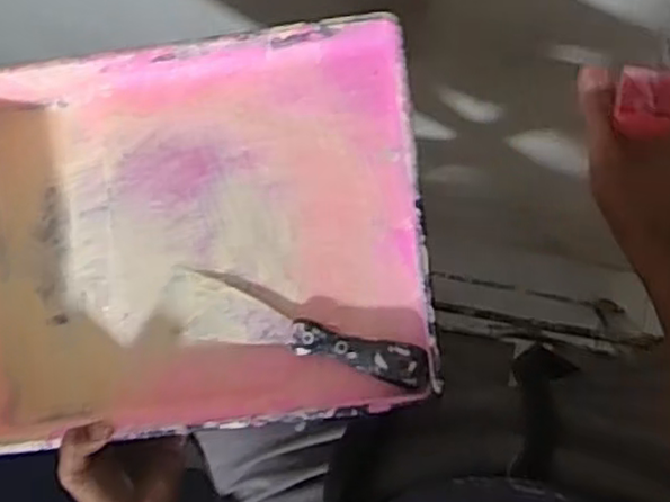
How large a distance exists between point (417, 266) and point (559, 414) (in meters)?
0.154

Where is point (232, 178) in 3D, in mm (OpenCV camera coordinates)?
(-79, -56, 597)

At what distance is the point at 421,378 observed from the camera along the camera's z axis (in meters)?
0.542

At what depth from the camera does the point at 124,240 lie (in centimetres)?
60.3

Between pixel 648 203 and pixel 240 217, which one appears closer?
pixel 648 203

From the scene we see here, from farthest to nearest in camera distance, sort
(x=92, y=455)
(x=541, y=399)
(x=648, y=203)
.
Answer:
(x=541, y=399)
(x=92, y=455)
(x=648, y=203)

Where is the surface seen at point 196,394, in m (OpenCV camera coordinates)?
(-0.106, 0.109, 0.593)

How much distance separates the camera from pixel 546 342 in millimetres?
683

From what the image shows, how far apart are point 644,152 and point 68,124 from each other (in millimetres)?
440

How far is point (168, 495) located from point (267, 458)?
0.079m

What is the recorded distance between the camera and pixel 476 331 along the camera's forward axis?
710mm

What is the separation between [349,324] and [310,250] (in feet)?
0.205

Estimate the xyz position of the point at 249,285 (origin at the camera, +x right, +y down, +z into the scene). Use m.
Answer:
(-0.064, 0.026, 0.585)

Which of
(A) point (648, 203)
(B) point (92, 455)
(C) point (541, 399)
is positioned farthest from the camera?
(C) point (541, 399)

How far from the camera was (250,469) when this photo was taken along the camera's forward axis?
57.3cm

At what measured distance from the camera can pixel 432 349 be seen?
530mm

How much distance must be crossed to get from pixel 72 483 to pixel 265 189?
25.2 centimetres

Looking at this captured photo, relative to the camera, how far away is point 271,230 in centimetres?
59.0

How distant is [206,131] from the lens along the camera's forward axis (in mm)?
601

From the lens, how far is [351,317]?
0.575 metres

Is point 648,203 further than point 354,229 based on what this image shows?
No

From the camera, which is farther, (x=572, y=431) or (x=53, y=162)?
(x=53, y=162)

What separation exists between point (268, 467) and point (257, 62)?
302 mm
